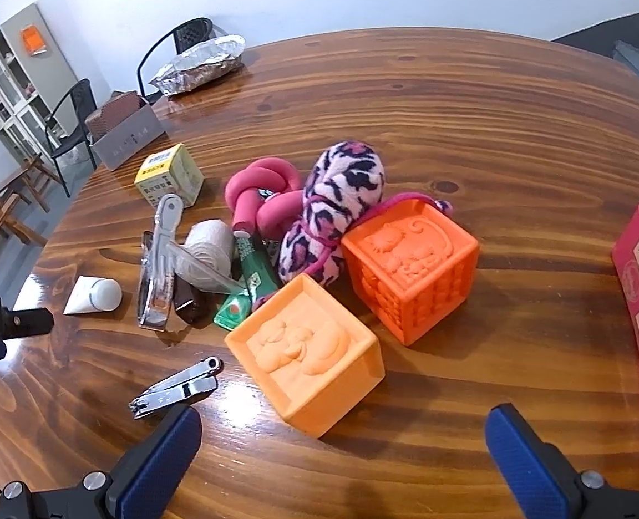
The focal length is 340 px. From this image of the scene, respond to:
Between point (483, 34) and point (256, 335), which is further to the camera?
point (483, 34)

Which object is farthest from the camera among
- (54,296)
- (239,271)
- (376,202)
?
(54,296)

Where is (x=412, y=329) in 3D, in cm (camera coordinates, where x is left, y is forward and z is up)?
(-5.0, 17.5, -3.7)

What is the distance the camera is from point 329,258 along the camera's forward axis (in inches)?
7.29

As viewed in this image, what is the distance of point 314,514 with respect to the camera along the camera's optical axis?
0.464ft

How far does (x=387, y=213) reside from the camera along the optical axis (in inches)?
7.06

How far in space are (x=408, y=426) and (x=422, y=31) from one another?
0.658 meters

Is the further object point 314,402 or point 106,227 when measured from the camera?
point 106,227

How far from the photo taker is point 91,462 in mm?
184

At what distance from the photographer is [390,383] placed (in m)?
0.176

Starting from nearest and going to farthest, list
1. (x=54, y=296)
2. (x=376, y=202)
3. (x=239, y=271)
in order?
1. (x=376, y=202)
2. (x=239, y=271)
3. (x=54, y=296)

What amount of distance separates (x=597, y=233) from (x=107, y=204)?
1.747 feet

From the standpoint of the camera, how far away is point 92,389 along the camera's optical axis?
223mm

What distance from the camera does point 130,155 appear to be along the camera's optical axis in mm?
455

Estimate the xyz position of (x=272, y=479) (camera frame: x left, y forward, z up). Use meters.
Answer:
(0.028, 0.157, -0.119)

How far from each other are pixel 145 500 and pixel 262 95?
0.489 m

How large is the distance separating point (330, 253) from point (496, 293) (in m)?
0.108

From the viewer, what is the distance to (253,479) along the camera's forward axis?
6.28 inches

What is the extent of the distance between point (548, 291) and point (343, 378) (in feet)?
0.490

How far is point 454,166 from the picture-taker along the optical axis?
271mm

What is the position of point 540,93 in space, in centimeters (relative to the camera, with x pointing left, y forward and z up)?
(-27.2, 33.1, 22.5)

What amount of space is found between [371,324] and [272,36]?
6.660 ft

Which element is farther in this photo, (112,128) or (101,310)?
(112,128)
